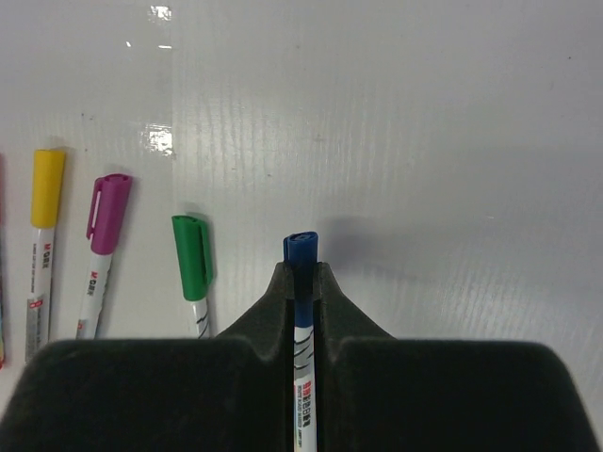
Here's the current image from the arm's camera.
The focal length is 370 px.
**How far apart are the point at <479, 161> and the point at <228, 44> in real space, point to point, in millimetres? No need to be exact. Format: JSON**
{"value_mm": 111}

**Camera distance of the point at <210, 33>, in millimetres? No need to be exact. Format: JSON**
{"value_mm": 151}

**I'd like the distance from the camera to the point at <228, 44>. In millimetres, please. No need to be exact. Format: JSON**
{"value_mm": 150}

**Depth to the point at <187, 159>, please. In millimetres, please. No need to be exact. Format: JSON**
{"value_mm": 168}

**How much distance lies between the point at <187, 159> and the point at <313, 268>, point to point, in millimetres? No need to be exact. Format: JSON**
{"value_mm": 79}

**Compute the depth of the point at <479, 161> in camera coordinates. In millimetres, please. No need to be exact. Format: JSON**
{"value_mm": 141}

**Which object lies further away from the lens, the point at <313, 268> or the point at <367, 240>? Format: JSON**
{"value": "point at <367, 240>"}

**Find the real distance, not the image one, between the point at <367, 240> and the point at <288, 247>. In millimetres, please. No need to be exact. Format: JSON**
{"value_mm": 40}

